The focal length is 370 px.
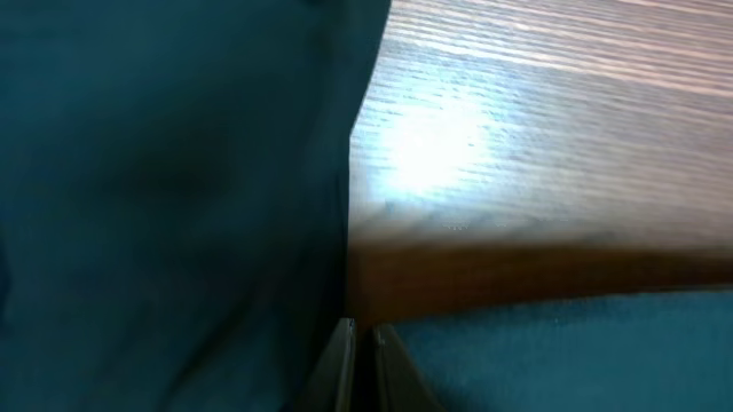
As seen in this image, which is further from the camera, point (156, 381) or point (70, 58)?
point (156, 381)

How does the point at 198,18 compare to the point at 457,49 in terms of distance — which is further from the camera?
the point at 457,49

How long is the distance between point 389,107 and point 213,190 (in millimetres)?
110

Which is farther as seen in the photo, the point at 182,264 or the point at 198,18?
the point at 182,264

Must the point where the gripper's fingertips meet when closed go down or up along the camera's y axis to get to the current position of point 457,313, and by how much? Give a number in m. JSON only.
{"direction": "down", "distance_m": 0.033}

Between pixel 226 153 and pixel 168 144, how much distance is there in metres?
0.03

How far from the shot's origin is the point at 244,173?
0.21 meters

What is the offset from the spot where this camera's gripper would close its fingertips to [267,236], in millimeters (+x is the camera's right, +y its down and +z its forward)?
(-56, -17, 118)

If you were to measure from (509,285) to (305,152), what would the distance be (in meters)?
0.15

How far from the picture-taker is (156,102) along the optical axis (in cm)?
19.3

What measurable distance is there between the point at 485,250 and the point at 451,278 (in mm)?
28

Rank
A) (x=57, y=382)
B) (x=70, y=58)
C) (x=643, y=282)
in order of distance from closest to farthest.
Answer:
(x=70, y=58)
(x=57, y=382)
(x=643, y=282)

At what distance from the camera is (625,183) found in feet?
0.77

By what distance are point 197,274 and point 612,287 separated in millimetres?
265

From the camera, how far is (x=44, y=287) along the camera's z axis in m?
0.20

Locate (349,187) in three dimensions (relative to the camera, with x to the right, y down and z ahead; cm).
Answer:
(-1.0, -1.2, 22.1)

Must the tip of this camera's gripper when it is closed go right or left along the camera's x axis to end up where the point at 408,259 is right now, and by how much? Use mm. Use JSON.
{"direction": "right", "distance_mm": 27}

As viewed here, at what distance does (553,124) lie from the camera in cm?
22.5

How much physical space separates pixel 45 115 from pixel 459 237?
9.22 inches

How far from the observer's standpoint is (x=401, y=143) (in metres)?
0.22

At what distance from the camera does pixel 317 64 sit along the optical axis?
0.20 m

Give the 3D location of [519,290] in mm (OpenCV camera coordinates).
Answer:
(99, 54, 242)

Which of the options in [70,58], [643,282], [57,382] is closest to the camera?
[70,58]

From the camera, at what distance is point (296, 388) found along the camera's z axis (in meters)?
0.22

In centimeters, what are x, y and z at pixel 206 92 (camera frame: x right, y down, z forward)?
(-8.5, -6.1, 19.6)

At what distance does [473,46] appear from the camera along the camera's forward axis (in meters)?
0.21

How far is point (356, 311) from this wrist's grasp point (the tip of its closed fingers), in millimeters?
143
